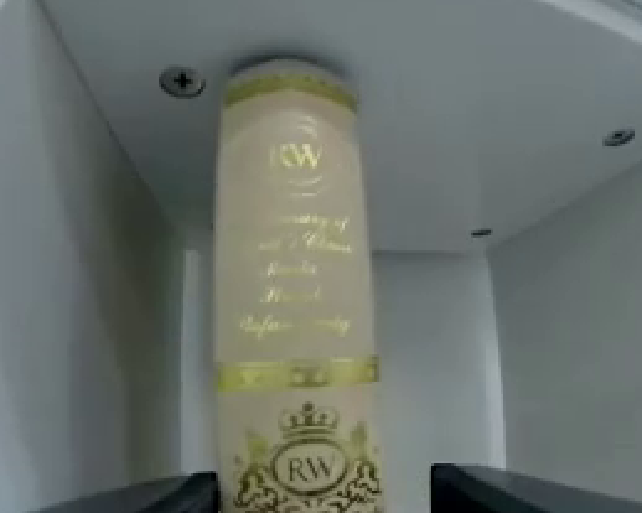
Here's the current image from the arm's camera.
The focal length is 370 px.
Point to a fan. Can't see any fan
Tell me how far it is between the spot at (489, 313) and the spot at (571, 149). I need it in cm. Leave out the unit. 15.2
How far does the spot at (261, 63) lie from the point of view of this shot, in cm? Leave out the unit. 11.6
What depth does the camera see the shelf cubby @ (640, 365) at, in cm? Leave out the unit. 14.9
